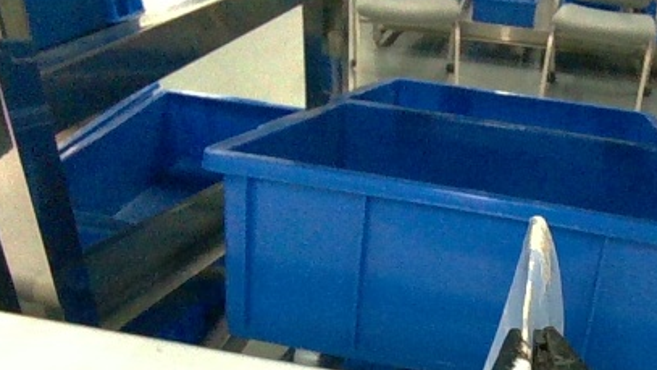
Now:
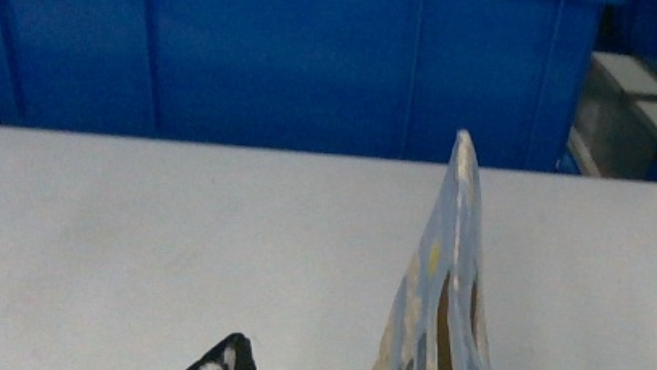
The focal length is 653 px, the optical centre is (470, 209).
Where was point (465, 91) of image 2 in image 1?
[640, 336]
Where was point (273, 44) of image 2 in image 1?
[466, 286]
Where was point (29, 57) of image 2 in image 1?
[260, 285]
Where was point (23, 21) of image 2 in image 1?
[261, 257]
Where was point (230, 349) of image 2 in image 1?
on the gripper
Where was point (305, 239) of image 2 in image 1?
out of view
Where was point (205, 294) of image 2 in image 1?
out of view
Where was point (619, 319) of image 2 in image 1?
out of view
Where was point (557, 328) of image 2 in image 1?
out of view
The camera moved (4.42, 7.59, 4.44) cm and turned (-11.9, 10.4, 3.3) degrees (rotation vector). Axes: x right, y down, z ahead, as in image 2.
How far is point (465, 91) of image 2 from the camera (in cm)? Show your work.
Same point in image 1: (640, 336)
Lens distortion: small
Without the rotation = (640, 336) rotated by (11.9, -10.4, -3.3) degrees = (519, 191)
Shift in y = 191 - 91 = 100 px
Pixels from centre = 191 - 209 = -18 px
Depth = (focal length * move down - pixels from centre * move ahead) / shift = (653 * 7.59 - (-18) * 4.44) / 100 = (4956.27 - (-79.92)) / 100 = 5036.19 / 100 = 50.4 cm
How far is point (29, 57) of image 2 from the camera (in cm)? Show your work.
Same point in image 1: (260, 285)
Lens distortion: small
Without the rotation = (260, 285) rotated by (11.9, -10.4, -3.3) degrees = (122, 166)
Shift in y = 166 - 57 = 109 px
Pixels from centre = 166 - 209 = -43 px
Depth = (focal length * move down - pixels from centre * move ahead) / shift = (653 * 7.59 - (-43) * 4.44) / 109 = (4956.27 - (-190.92)) / 109 = 5147.19 / 109 = 47.2 cm
